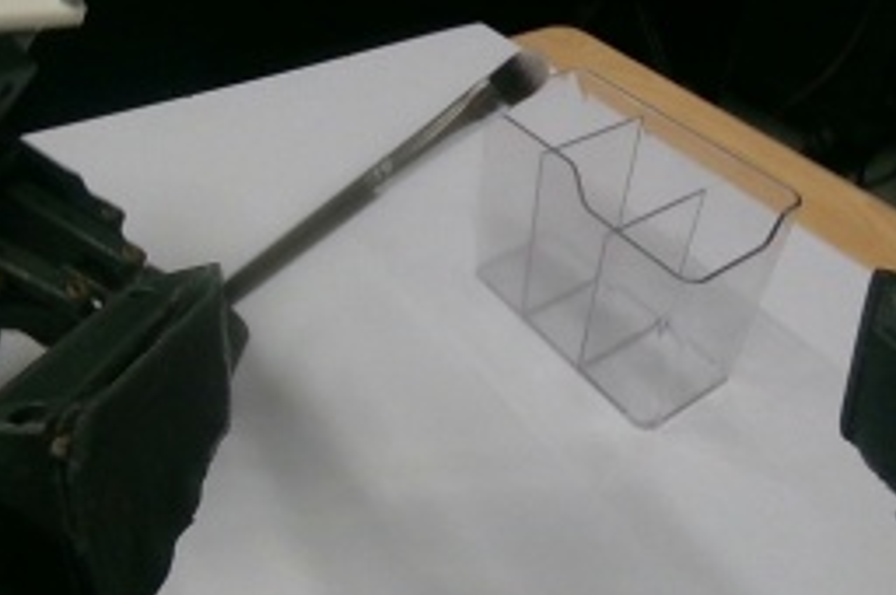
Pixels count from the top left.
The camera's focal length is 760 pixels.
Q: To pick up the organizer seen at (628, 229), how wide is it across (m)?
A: Best guess: 0.134 metres.
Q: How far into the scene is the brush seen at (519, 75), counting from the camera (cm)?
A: Maybe 17.8 centimetres.
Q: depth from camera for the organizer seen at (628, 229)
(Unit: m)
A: 0.306 metres.
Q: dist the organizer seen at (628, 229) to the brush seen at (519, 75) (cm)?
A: Close to 14.2 centimetres.
